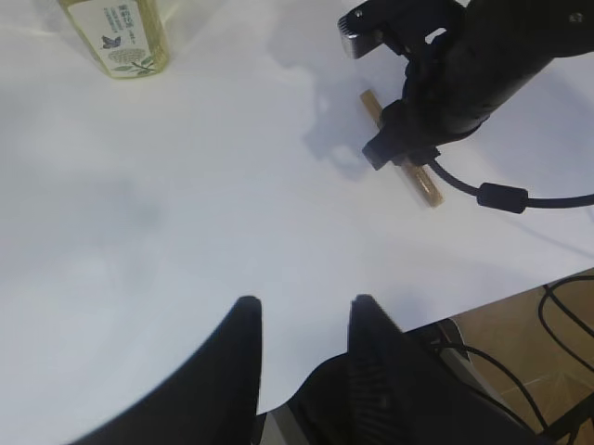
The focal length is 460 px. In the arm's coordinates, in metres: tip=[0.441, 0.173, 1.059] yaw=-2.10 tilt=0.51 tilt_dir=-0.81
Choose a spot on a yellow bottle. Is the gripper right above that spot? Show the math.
Yellow bottle: pixel (122, 32)
Going straight down, the gripper lands at: (250, 282)
Offset right in the image ≈ -0.102 m
Offset up in the image ≈ 0.184 m
Image right, in the arm's axes = (cos(yaw), sin(yaw)) = (cos(-2.10), sin(-2.10)) = (-0.505, -0.863)
Image up, in the arm's axes = (-sin(yaw), cos(yaw)) = (0.863, -0.505)
Move = offset right * image right + offset up * image up = -0.102 * (-0.505, -0.863) + 0.184 * (0.863, -0.505) = (0.210, -0.005) m
Target = tip + move = (0.441, 0.173) + (0.210, -0.005) = (0.651, 0.168) m
Distance to move = sqrt(0.210^2 + (-0.005)^2) = 0.210 m
Lined up (within 0.02 m)? 0.210 >= 0.02, so no
